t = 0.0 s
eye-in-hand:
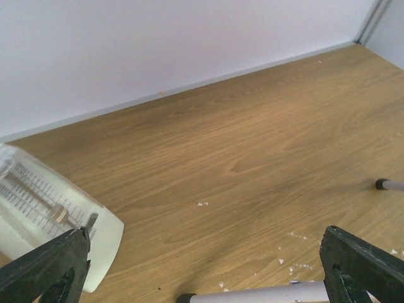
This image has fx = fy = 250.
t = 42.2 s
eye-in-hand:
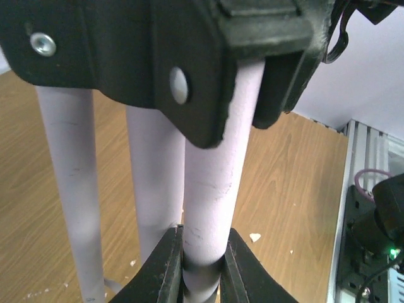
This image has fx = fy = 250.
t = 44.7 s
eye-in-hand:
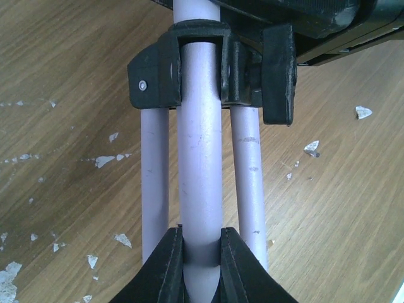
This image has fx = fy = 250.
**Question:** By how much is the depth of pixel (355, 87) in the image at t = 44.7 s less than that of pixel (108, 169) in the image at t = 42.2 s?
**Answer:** 178 mm

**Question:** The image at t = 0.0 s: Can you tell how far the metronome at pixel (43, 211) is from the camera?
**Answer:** approximately 221 mm

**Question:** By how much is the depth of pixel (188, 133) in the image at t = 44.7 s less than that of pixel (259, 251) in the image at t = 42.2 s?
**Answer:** 288 mm

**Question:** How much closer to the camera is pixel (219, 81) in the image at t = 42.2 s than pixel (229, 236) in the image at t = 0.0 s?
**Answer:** 313 mm

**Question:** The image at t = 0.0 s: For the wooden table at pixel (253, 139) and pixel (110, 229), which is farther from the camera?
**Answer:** the wooden table at pixel (253, 139)

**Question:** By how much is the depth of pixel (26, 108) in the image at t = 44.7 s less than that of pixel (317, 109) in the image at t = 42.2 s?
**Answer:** 444 mm

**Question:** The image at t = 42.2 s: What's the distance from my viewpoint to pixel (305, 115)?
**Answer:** approximately 642 mm

